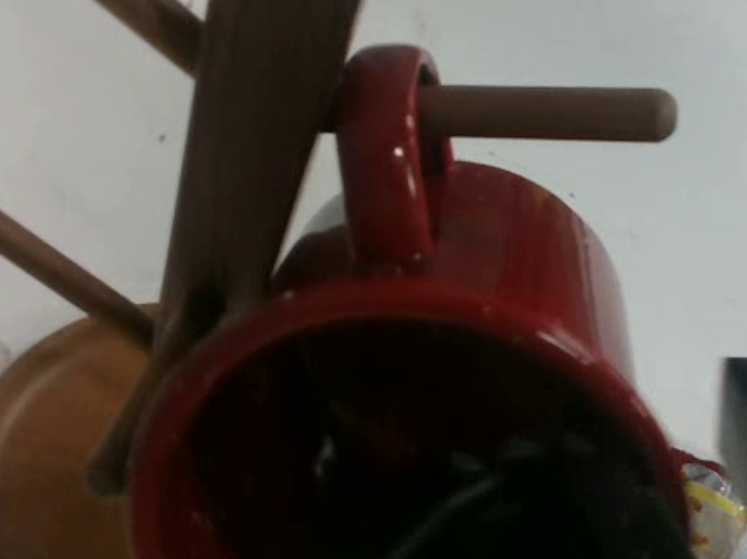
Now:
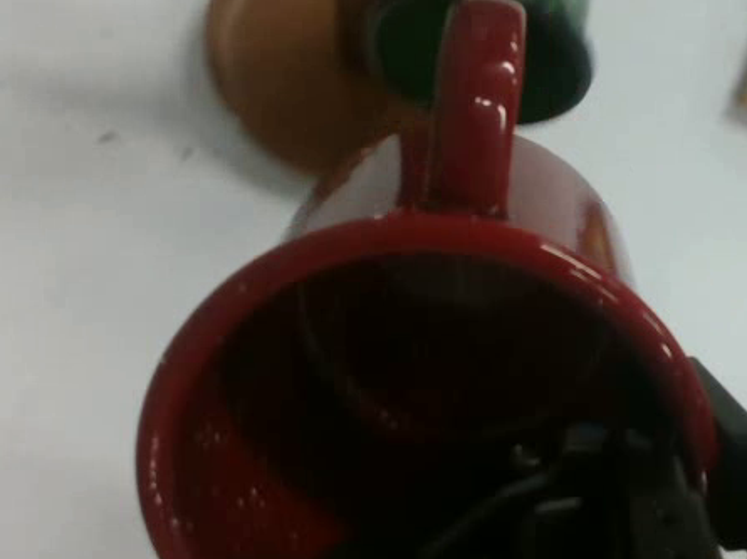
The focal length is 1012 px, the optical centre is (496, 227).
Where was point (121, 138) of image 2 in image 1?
out of view
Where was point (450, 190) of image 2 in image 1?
moved
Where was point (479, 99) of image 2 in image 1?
moved
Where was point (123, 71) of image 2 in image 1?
out of view
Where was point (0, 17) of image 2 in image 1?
out of view
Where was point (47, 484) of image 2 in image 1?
out of view
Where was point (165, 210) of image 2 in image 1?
out of view
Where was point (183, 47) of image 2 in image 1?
out of view
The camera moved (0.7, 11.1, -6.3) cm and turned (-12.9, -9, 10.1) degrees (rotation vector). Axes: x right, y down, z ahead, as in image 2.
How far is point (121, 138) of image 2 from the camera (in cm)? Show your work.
In image 1: out of view, so can't triangulate
Depth ≈ 46.8 cm
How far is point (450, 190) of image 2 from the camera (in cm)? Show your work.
In image 1: it moved, so can't triangulate
Depth ≈ 13.6 cm
